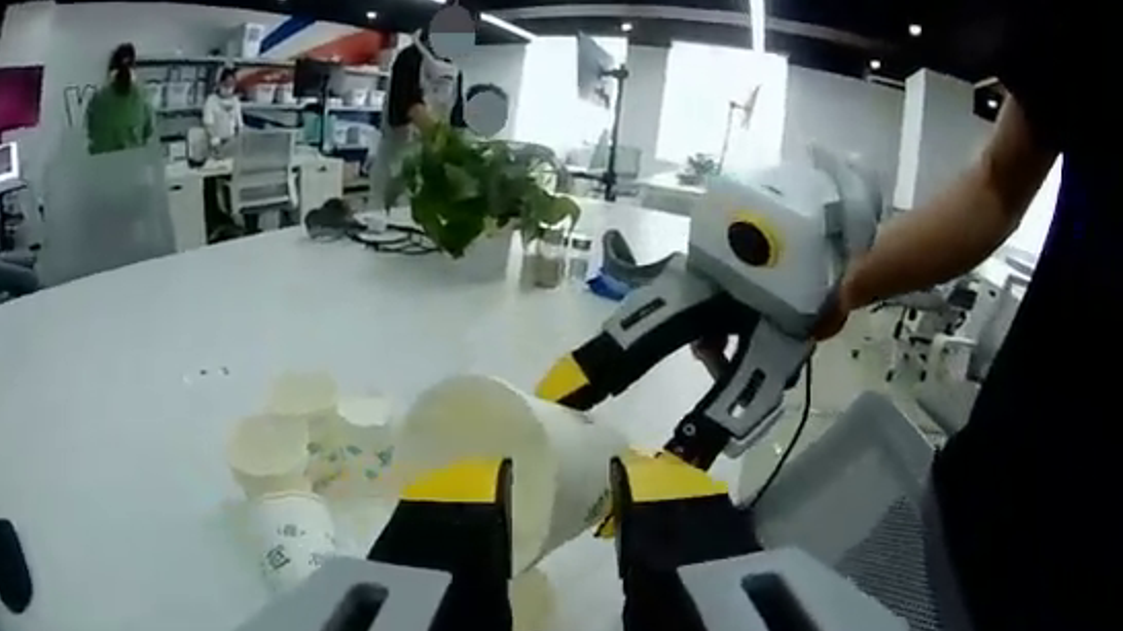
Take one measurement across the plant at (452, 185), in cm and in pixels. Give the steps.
True size: about 31.1 cm
Endpoints: (403, 161), (539, 229)
Apparent size = sqrt((539 - 403)^2 + (229 - 161)^2) = 152 px
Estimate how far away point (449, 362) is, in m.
0.56
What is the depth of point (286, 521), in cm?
20.5
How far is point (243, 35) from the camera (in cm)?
361.2
